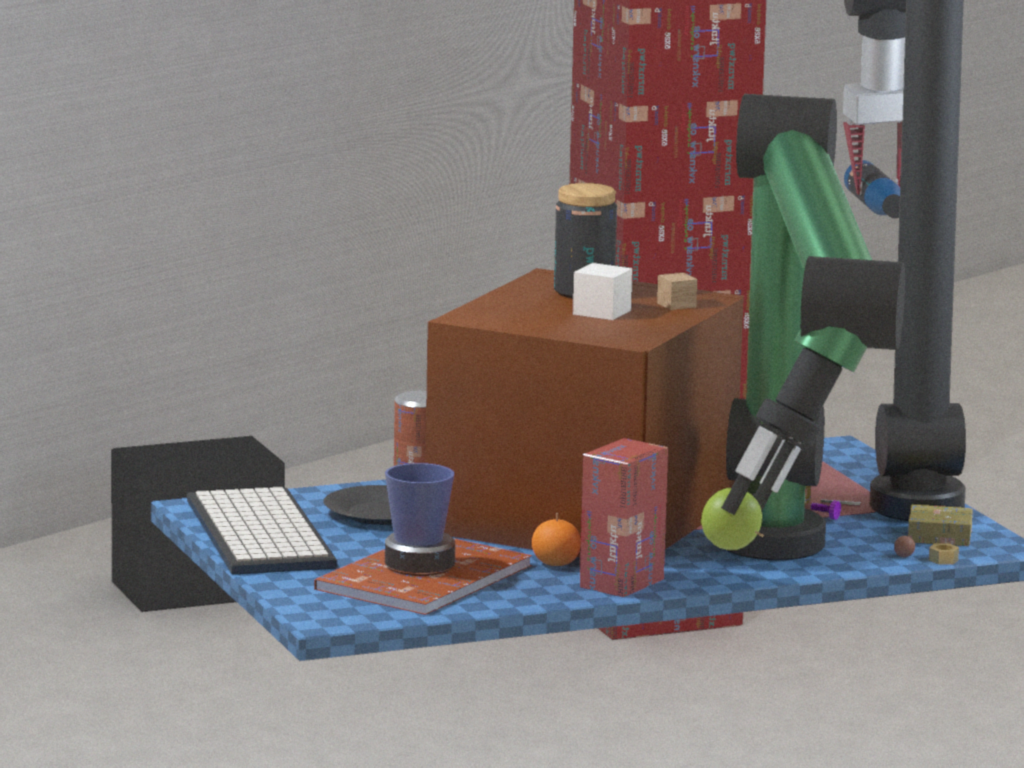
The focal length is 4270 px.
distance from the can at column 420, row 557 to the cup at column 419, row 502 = 0.2 feet
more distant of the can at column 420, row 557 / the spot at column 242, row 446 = the spot at column 242, row 446
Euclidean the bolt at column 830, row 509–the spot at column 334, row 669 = 7.0 feet
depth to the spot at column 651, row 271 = 24.2 feet
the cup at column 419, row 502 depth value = 16.7 feet
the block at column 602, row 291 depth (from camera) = 17.3 feet
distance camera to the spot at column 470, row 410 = 17.2 feet
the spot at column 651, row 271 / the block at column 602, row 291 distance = 6.9 feet
